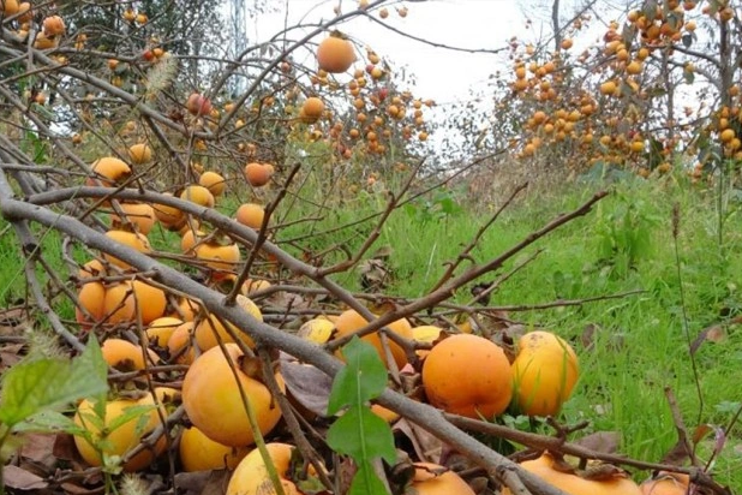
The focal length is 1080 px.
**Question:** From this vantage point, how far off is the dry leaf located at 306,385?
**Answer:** 61.5 cm

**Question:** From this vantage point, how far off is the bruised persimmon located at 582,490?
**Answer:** 57.5 cm

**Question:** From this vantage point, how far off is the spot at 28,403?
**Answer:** 40.0 cm

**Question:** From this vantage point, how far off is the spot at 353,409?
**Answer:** 49.3 cm

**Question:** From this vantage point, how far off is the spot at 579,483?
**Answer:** 57.9 cm

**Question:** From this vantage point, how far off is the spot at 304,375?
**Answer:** 62.1 cm

